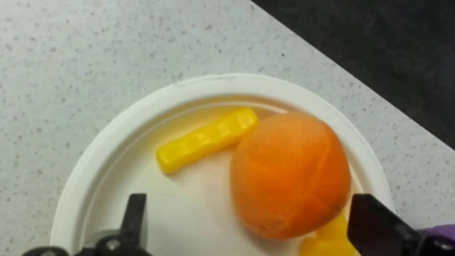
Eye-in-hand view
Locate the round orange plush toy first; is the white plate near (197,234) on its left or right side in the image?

left

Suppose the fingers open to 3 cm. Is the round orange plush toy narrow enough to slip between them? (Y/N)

N

